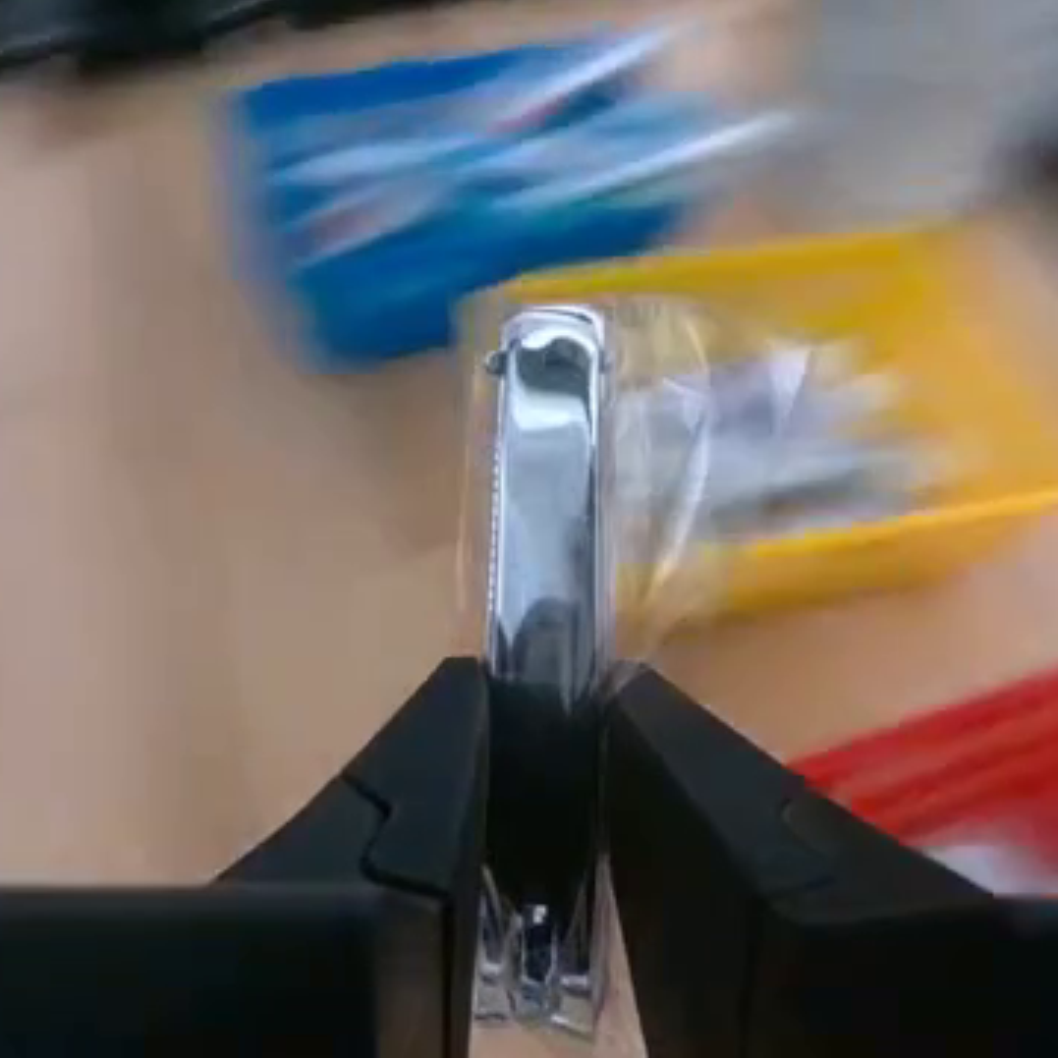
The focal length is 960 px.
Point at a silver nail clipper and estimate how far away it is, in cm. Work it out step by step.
Pixel: (549, 561)
Opposite edges: (489, 669), (607, 670)
Size in pixels = sqrt((607 - 489)**2 + (670 - 669)**2) = 118 px
True size ~ 1.2 cm
Distance from the camera = focal length * true size / size in pixels = 960 * 1.2 / 118 = 9.8 cm
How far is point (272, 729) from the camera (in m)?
0.269
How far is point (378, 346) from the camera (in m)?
0.340
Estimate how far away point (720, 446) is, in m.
0.301
